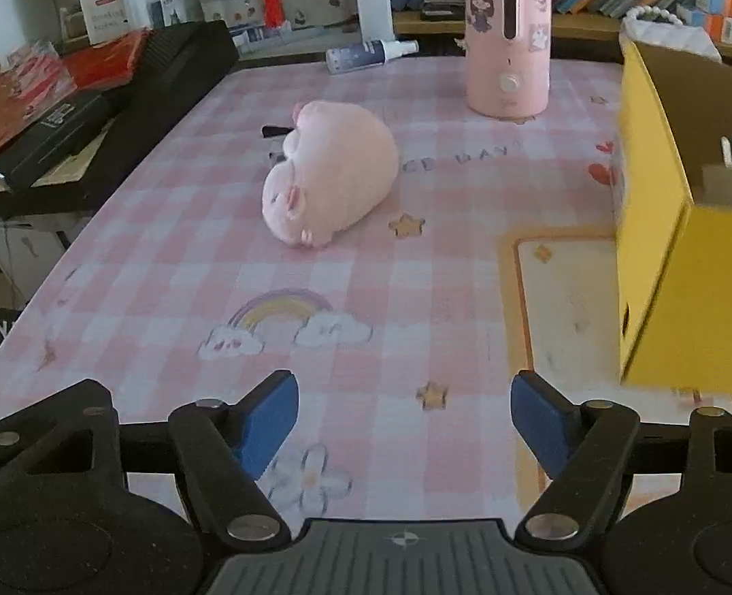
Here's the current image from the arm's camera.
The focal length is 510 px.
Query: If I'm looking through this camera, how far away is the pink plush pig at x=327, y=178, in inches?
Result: about 12.8 inches
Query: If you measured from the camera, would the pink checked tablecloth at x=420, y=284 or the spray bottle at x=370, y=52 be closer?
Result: the pink checked tablecloth
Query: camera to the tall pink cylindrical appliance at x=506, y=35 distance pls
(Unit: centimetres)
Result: about 39.9 centimetres
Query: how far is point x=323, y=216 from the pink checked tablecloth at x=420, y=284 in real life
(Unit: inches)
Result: about 3.1 inches
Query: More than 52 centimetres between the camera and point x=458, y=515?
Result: no
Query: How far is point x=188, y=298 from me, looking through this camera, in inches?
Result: about 13.2 inches
